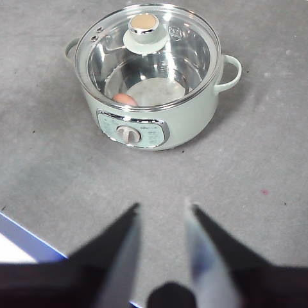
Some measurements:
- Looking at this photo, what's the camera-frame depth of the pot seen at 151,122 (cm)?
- 43.7 cm
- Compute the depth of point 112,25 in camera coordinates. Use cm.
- 50.9 cm
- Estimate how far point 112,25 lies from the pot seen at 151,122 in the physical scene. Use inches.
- 8.0 in
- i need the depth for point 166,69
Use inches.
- 22.7 in
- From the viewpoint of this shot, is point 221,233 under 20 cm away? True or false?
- True
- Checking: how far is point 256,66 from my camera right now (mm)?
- 610 mm
